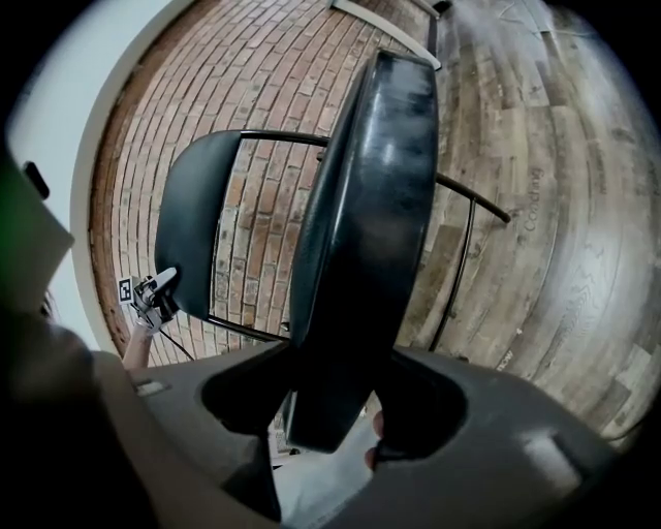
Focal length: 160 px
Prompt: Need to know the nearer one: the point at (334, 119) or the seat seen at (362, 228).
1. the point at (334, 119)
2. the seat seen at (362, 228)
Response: 2

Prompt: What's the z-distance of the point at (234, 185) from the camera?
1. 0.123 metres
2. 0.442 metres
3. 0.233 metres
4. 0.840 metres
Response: 2

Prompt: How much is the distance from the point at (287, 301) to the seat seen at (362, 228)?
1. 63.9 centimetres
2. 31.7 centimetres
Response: 1

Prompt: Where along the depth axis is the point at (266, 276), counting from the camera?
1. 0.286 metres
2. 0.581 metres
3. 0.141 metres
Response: 2

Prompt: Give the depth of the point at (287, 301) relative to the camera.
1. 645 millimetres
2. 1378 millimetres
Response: 1

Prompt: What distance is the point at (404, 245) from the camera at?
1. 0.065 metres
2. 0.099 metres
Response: 1

